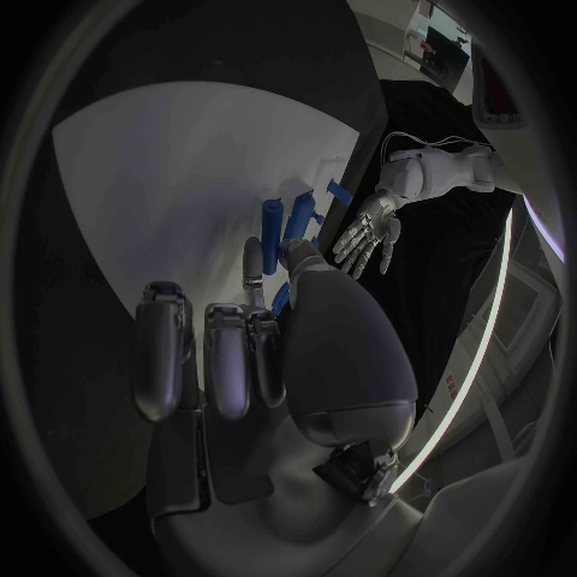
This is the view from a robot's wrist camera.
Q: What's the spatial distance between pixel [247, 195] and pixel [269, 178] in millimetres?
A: 26 millimeters
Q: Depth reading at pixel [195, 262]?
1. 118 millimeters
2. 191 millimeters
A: 1
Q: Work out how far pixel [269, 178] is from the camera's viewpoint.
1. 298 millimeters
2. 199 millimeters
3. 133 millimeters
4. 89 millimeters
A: 3
